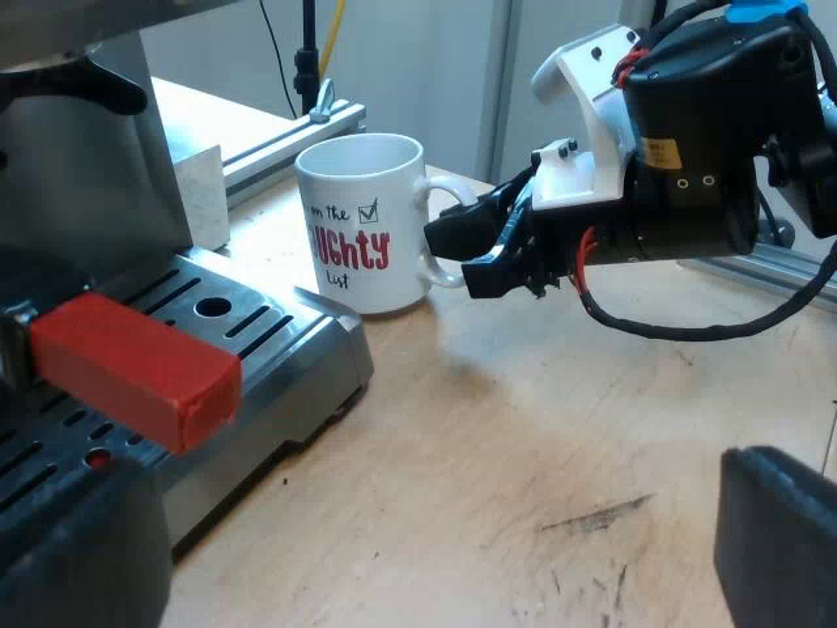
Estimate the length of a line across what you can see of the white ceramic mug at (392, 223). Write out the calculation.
True size ≈ 11.7 cm
Edges: (375, 134), (408, 307)
Size in the image = √((408 - 375)² + (307 - 134)²) = 176 px
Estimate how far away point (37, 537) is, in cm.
9.1
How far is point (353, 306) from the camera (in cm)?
51.4
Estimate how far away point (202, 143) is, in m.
0.543
